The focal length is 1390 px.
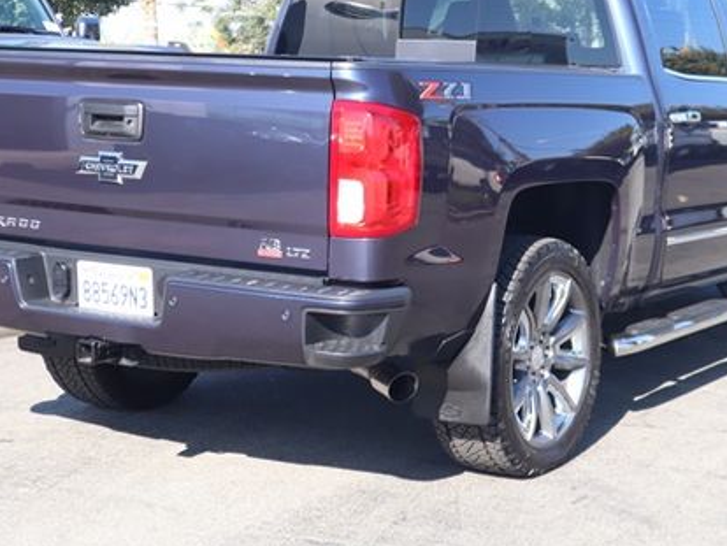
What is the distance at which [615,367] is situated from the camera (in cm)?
692

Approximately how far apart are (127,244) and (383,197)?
3.12 feet

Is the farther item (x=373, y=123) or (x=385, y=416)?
(x=385, y=416)

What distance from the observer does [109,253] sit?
4726 mm

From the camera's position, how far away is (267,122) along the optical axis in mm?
4347

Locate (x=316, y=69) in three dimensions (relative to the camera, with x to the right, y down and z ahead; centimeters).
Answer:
(-14, -63, 429)

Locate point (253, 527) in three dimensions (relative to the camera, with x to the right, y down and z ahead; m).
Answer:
(-0.35, 0.82, 4.55)

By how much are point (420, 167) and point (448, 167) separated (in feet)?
0.53

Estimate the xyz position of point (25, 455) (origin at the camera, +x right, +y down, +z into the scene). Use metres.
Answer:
(-1.28, 0.69, 5.35)

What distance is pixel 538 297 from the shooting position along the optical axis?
5193 mm

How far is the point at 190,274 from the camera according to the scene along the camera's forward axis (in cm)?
450

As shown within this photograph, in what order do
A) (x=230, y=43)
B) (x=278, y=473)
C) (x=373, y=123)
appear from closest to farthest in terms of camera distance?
(x=373, y=123) → (x=278, y=473) → (x=230, y=43)

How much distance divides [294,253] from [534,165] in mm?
1049

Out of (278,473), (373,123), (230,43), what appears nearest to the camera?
(373,123)

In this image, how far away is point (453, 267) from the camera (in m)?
4.61

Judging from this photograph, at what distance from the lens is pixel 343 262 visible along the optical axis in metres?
4.30

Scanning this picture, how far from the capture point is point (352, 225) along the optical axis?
4.27 metres

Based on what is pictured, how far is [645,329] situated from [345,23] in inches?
84.1

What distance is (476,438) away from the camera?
4975 millimetres

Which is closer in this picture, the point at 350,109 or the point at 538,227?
the point at 350,109

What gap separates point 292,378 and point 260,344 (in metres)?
2.22

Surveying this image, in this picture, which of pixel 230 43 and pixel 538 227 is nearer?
pixel 538 227

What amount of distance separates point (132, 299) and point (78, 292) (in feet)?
0.86
